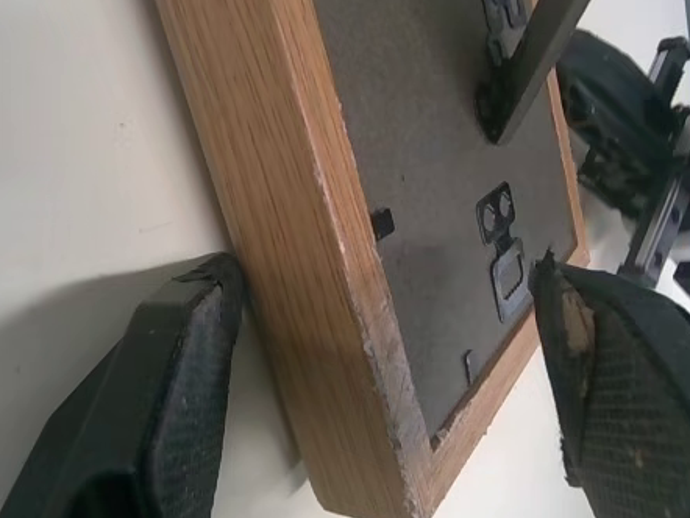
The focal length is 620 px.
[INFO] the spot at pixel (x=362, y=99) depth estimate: 4 inches.
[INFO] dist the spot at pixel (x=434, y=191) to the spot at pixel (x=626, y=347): 2 inches.
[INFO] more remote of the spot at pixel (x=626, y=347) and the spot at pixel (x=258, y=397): The spot at pixel (x=258, y=397).
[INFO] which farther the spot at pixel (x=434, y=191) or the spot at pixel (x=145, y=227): The spot at pixel (x=434, y=191).
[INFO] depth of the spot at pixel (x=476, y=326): 5 inches.
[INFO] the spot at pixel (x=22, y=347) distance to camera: 3 inches.
